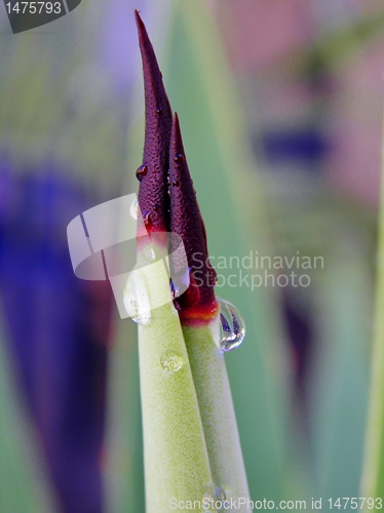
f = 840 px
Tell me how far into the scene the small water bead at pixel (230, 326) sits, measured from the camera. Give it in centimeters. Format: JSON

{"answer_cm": 5.2}

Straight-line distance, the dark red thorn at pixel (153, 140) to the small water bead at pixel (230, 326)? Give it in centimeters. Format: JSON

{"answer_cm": 1.4}

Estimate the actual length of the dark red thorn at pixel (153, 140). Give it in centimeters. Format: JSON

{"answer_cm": 1.1}

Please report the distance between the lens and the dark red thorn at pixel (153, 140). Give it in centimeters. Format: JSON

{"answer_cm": 4.4}

